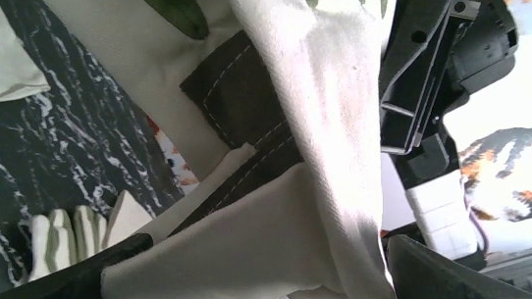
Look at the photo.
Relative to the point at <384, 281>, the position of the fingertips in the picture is higher.
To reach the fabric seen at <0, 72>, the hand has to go left.
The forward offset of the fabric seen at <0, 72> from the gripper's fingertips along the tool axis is 0.297 m.
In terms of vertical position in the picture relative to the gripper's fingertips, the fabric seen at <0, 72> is further up.
